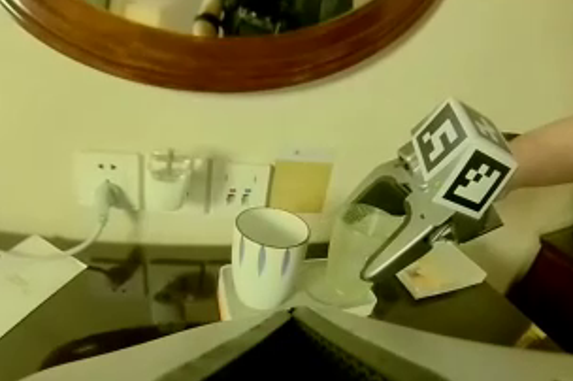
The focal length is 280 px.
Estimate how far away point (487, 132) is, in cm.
22.1
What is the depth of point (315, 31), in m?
0.367
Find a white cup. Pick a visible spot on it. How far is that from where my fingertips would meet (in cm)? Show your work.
Where the fingertips would meet: pixel (309, 296), depth: about 11.0 cm
White cup: pixel (266, 278), depth: about 26.7 cm
Forward = object depth - fingertip depth = 26.7 - 11.0 = 15.7 cm
Right of the fingertips: about -3.1 cm
Down from the fingertips: about 5.7 cm
Distance = sqrt(forward^2 + right^2 + down^2) = sqrt(15.7^2 + (-3.1)^2 + 5.7^2) = 17.0 cm
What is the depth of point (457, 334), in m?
0.333
